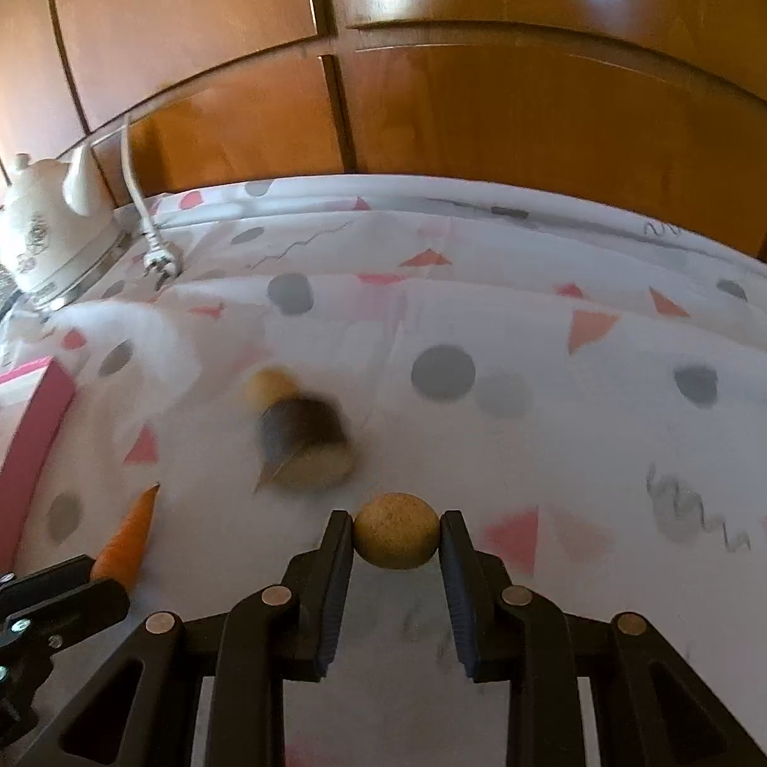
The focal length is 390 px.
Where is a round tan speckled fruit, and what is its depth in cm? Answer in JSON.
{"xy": [398, 530], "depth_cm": 10.7}
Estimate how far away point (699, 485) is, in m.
0.14
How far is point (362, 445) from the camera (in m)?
0.17
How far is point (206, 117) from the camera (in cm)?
26.6
